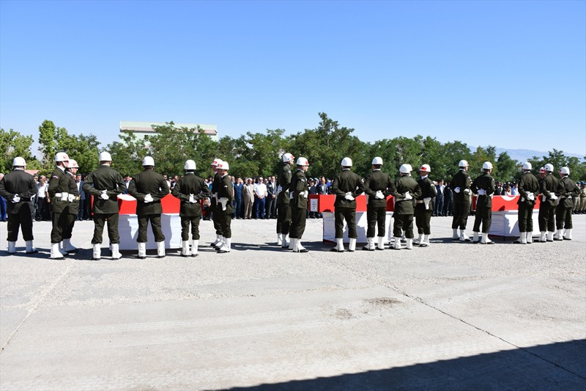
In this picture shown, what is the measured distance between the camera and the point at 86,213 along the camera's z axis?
22281 millimetres

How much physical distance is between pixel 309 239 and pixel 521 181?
6532 mm

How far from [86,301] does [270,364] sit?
11.8 feet

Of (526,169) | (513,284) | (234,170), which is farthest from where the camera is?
(234,170)

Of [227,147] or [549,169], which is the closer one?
[549,169]

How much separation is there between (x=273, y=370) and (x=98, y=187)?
741 centimetres

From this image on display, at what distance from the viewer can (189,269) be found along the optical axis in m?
9.38

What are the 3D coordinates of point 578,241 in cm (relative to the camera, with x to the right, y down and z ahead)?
(887, 143, 1448)

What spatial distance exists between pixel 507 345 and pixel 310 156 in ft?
141

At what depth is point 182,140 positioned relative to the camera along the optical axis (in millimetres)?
47156

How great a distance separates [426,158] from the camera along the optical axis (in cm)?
5828

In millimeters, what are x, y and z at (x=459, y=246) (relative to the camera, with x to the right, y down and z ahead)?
(4684, 1421, 13094)

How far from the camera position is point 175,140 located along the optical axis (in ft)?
154

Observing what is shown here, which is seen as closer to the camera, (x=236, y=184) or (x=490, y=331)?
(x=490, y=331)

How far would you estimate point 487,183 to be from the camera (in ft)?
44.2

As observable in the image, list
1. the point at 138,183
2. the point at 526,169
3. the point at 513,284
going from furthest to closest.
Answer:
the point at 526,169, the point at 138,183, the point at 513,284

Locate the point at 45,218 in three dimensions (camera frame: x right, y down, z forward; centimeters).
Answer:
(-1124, 103, 2112)

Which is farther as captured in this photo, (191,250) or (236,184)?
(236,184)

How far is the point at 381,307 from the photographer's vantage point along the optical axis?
6.71 meters

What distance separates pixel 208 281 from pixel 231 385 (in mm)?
4288

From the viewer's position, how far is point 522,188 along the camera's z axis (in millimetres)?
13812

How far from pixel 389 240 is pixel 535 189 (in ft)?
15.9

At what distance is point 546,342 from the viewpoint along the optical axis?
17.6ft
